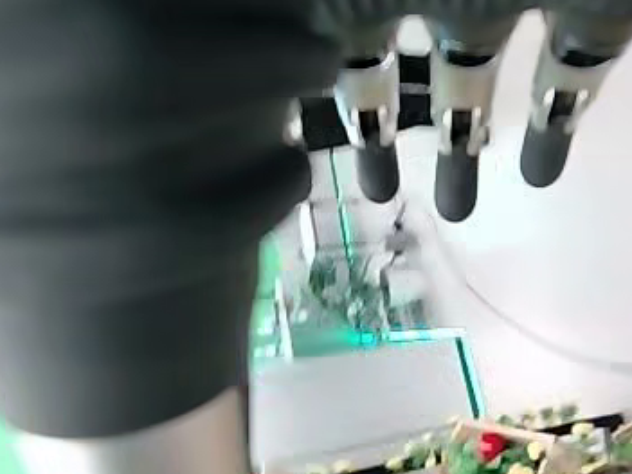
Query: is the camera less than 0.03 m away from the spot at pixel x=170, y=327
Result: no
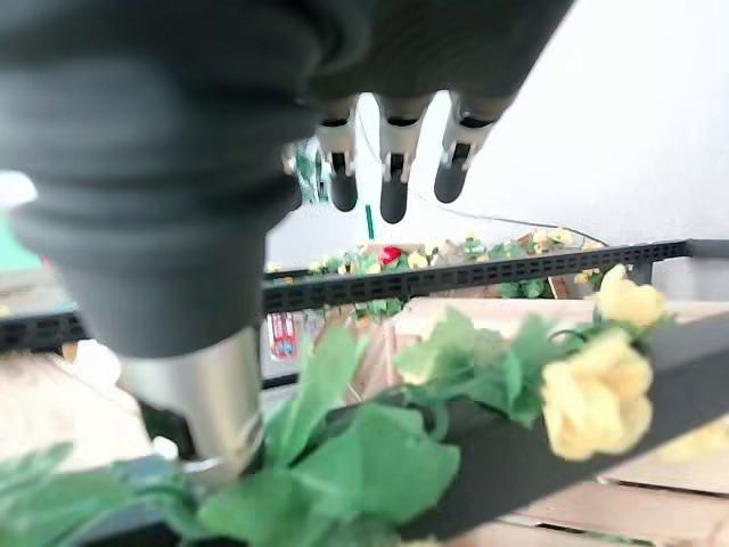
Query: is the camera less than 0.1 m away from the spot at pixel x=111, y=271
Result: yes
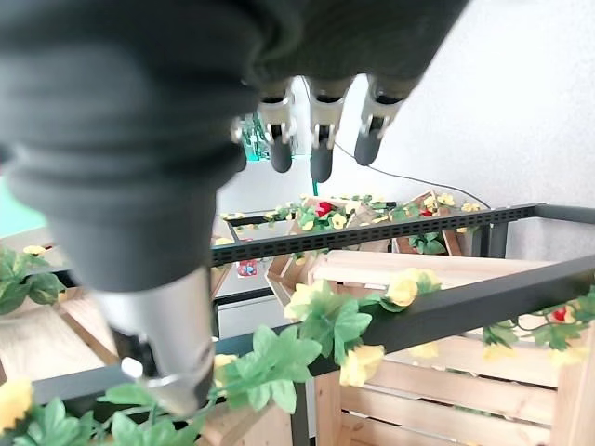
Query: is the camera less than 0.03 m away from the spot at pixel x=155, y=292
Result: no
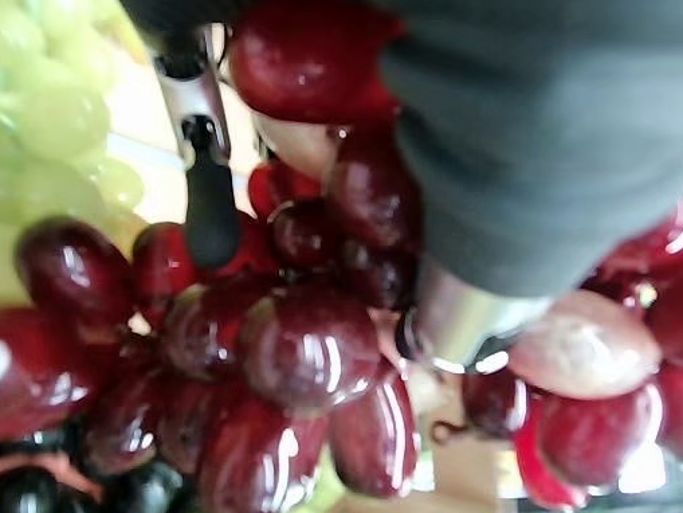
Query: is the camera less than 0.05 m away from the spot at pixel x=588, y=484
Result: no
